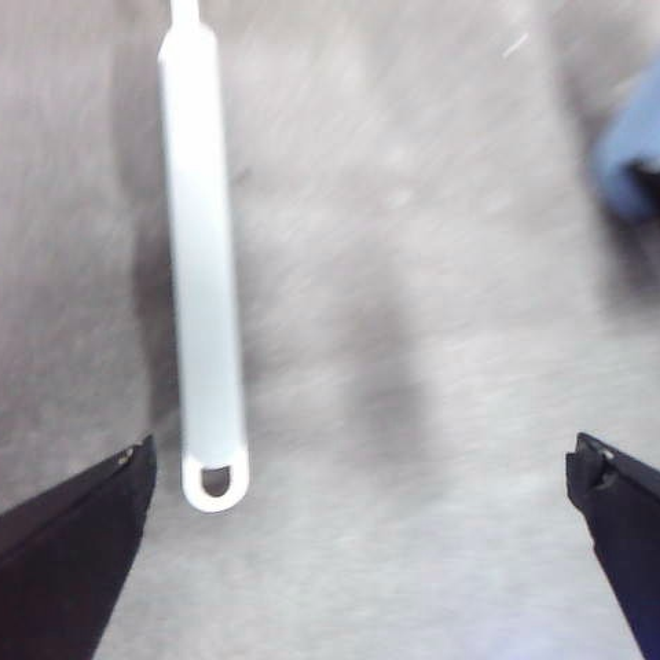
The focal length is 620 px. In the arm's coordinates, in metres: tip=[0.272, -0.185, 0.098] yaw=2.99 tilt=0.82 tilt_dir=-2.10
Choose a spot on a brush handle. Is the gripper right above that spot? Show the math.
Brush handle: at (205, 275)
Spot straight below the gripper: (268, 505)
Gap right in the picture: about -0.030 m
Gap up in the picture: about 0.072 m
Picture right, in the arm's axes = (cos(yaw), sin(yaw)) = (cos(2.99), sin(2.99)) = (-0.989, 0.151)
Picture up, in the arm's axes = (-sin(yaw), cos(yaw)) = (-0.151, -0.989)
Move = gap right * picture right + gap up * picture up = -0.030 * (-0.989, 0.151) + 0.072 * (-0.151, -0.989) = (0.019, -0.076) m
New position = tip + move = (0.272, -0.185) + (0.019, -0.076) = (0.291, -0.261) m
Distance to move = sqrt(0.019^2 + (-0.076)^2) = 0.078 m
Lined up (within 0.02 m)? 0.078 >= 0.02, so no
